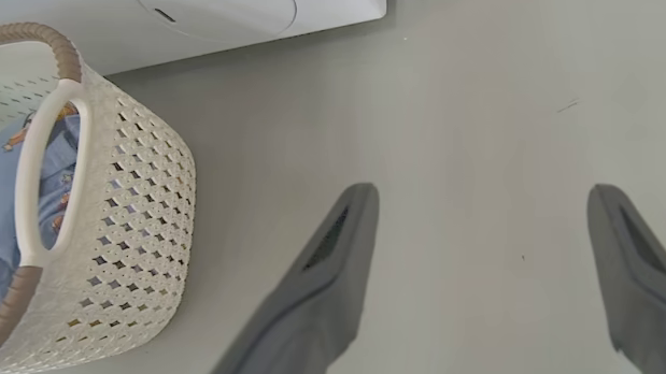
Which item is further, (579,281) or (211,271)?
(211,271)

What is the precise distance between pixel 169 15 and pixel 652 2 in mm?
341

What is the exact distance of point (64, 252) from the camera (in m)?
0.322

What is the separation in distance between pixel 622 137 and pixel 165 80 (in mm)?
383

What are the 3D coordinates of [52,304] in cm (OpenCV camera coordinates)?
(-14.2, 5.9, 32.3)

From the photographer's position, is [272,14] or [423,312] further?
[272,14]

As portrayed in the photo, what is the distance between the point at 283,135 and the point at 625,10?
265 mm

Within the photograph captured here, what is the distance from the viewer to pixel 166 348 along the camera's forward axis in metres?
0.418

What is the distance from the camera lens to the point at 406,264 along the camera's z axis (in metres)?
0.347

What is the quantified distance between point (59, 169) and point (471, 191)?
0.274 meters

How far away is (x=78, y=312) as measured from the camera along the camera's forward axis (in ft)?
1.119

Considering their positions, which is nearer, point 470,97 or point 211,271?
point 470,97

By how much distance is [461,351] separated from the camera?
317 millimetres

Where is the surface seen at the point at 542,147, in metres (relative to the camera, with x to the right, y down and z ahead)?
(0.132, -0.023, 0.321)

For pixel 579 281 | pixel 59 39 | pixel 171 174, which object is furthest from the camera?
pixel 171 174

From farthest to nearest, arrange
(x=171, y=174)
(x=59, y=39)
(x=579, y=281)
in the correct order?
(x=171, y=174) → (x=59, y=39) → (x=579, y=281)

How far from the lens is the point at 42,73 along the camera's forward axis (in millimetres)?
416

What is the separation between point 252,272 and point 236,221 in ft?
0.134

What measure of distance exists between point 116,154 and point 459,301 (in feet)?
0.745

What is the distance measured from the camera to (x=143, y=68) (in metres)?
0.491

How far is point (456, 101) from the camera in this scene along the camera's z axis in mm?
358

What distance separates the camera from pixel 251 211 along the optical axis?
416 mm

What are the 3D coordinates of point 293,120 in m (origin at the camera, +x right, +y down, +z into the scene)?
(-0.029, -0.051, 0.421)
